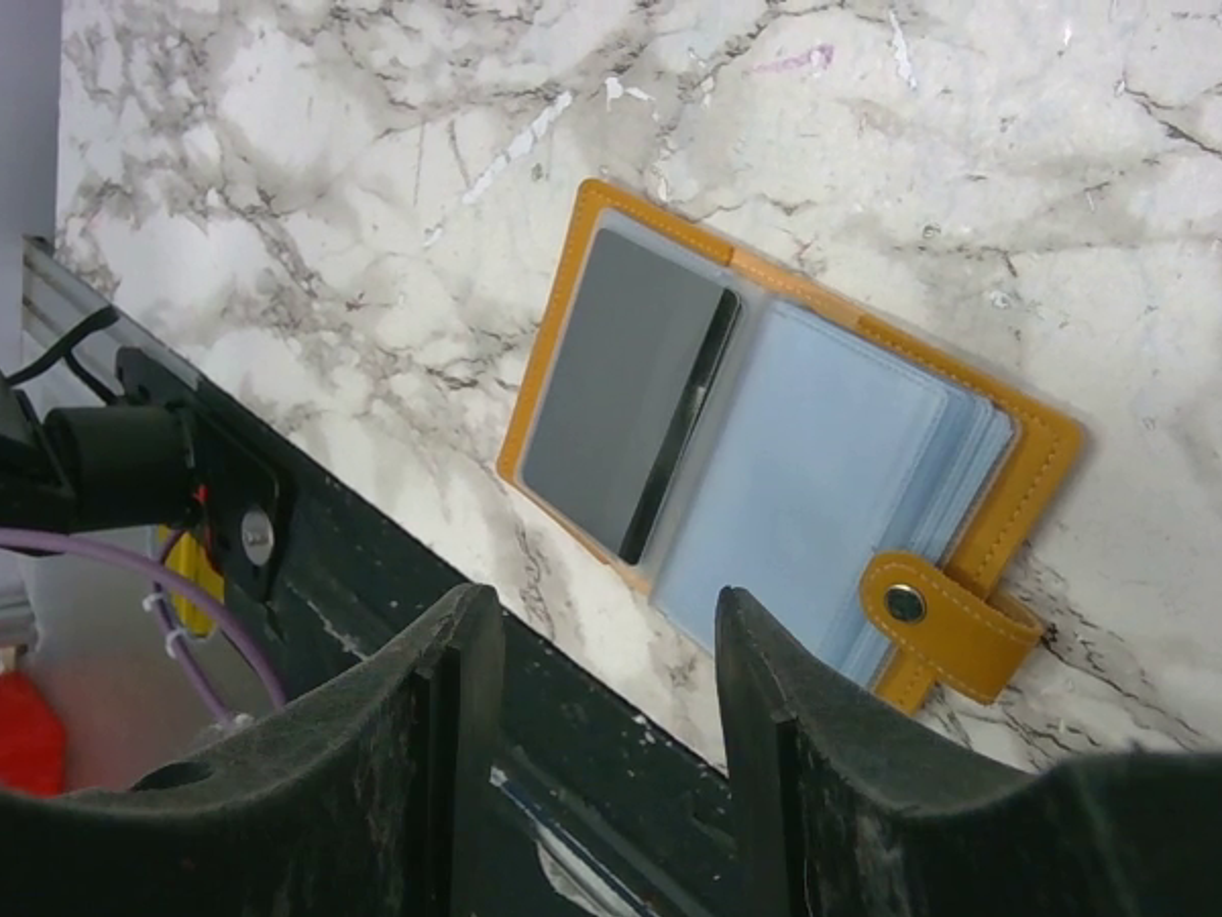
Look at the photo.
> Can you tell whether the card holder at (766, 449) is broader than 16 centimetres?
No
